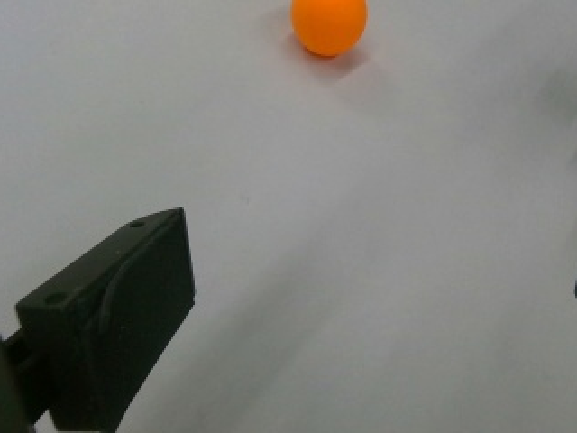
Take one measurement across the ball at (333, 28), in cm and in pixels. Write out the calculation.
True span: about 3.7 cm
Endpoints: (293, 28), (363, 28)
Span in pixels = 363 - 293 = 70 px
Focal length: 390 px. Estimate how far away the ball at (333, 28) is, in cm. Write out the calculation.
Distance from the camera = focal length * true span / span in pixels = 390 * 3.7 / 70 = 20.6 cm
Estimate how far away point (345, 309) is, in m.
0.157
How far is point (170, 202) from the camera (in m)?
0.160
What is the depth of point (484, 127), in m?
0.223
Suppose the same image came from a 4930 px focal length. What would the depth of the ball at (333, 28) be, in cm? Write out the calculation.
Distance from the camera = focal length * true span / span in pixels = 4930 * 3.7 / 70 = 260.6 cm
